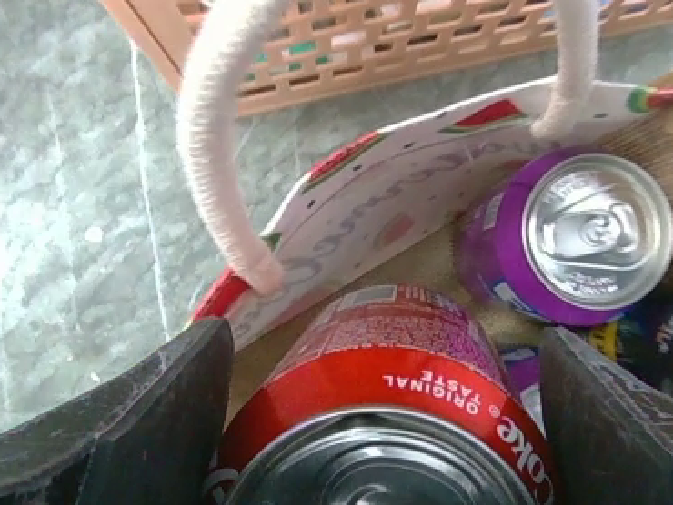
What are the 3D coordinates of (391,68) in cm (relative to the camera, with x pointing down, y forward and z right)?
(-8.7, 33.5, 2.7)

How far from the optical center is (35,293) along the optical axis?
352 mm

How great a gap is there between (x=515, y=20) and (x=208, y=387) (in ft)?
0.82

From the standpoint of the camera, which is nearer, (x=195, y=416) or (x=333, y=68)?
(x=195, y=416)

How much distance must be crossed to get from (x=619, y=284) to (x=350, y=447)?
161 mm

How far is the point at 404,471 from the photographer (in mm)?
106

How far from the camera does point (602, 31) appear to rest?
35.0 centimetres

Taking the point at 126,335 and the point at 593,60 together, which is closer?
the point at 593,60

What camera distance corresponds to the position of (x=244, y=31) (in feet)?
0.39

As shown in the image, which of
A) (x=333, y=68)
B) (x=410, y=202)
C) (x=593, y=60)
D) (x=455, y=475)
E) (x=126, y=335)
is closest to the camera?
(x=455, y=475)

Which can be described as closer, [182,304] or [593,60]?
[593,60]

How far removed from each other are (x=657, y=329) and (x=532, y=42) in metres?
0.17

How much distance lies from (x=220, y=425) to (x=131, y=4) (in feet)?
0.45

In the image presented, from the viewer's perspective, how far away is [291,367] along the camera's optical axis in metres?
0.12

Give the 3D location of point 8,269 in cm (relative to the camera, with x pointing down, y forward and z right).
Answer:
(0.8, 35.2, -15.6)

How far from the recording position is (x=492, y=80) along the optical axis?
35.7cm

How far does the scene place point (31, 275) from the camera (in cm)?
35.2

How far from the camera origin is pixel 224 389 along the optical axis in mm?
140

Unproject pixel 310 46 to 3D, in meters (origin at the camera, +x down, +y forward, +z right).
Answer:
(-0.085, 0.294, -0.010)

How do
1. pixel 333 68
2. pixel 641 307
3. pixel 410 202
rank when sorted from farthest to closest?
1. pixel 333 68
2. pixel 410 202
3. pixel 641 307

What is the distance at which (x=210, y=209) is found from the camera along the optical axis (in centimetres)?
17.0

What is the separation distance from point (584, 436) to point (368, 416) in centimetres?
3.4

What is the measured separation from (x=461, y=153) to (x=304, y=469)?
0.539ft
